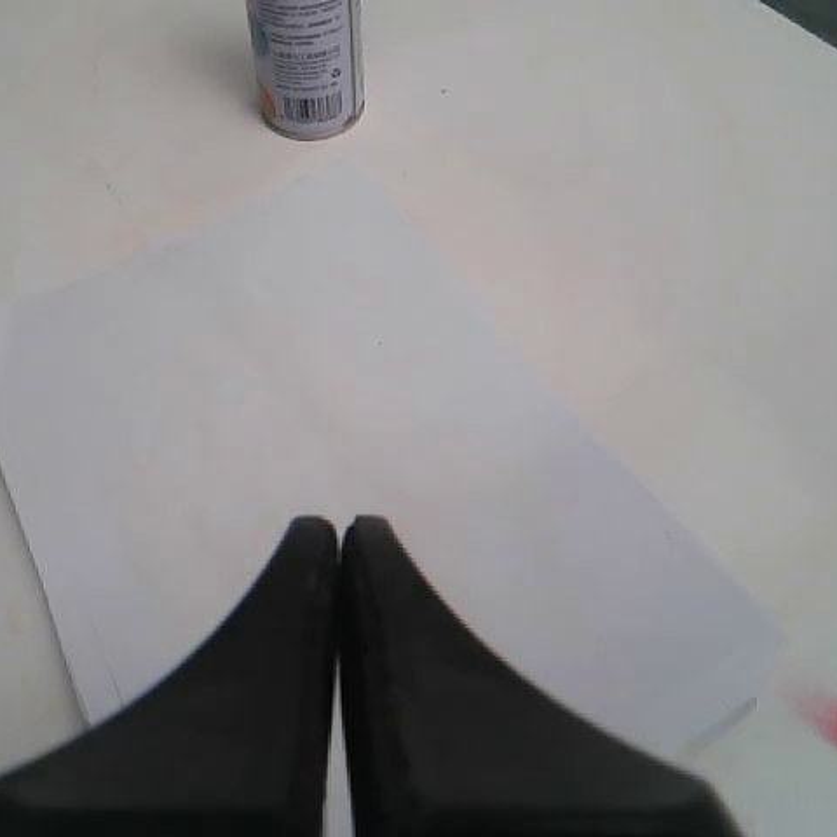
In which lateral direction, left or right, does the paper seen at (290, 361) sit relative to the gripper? Left.
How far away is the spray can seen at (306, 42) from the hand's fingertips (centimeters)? Roughly 36.7 cm.
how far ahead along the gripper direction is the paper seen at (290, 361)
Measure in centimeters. Roughly 26.6 cm.
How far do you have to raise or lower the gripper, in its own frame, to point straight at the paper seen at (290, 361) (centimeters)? 5.2 cm down.
